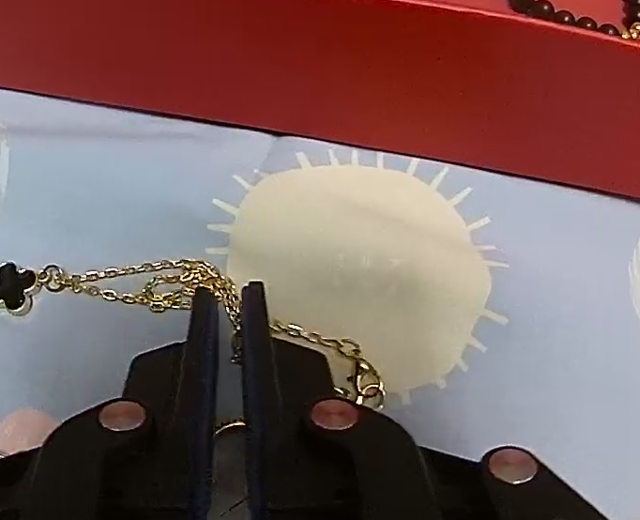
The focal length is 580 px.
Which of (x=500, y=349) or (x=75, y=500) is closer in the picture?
(x=75, y=500)

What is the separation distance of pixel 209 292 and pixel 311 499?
59 mm

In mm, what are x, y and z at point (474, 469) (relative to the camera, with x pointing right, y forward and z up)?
(24, 81, -32)

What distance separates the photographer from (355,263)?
0.442 ft

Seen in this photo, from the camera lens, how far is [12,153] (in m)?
0.140

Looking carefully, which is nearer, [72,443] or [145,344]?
[72,443]

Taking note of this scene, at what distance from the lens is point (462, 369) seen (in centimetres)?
12.6

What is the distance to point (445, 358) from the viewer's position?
12.7cm

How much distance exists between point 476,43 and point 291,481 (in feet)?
0.287

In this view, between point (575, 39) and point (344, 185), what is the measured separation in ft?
0.215

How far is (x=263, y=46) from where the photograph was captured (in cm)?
12.1

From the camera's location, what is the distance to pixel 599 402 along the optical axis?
123 mm

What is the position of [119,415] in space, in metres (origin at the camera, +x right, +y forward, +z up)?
(-0.029, 0.081, -0.024)

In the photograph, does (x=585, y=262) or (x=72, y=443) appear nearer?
(x=72, y=443)

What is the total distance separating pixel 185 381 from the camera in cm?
9.4

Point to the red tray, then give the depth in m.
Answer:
[322, 51], 0.119 m

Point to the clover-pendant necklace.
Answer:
(134,281)

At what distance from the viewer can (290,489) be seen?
3.00 inches
